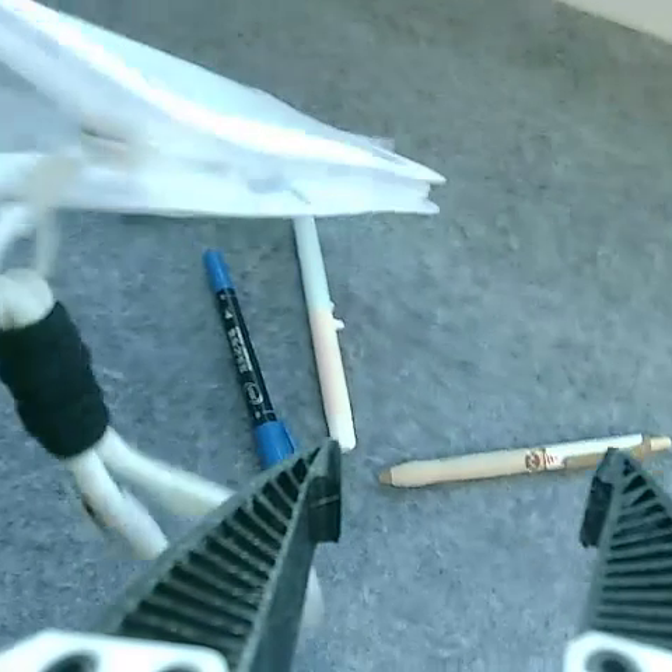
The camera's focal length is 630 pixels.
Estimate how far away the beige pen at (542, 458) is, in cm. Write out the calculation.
Physical size: about 14.5 cm
Edge pixels: (379, 479), (671, 443)
Size in the image = sqrt((671 - 379)^2 + (479 - 443)^2) = 294 px
Depth = focal length * physical size / size in the image = 630 * 14.5 / 294 = 31.1 cm
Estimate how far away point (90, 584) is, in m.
0.257
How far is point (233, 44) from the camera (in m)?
0.388
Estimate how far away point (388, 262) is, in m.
0.340
